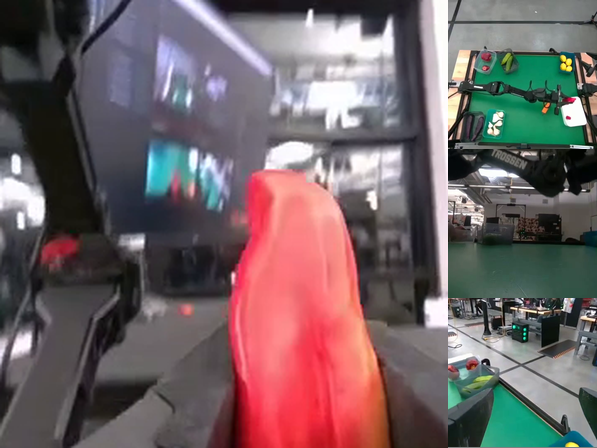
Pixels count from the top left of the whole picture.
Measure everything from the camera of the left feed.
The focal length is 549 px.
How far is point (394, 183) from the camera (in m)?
3.073
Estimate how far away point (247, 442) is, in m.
0.080
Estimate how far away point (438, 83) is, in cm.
279.2
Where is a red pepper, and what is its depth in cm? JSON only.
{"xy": [302, 360], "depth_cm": 8.4}
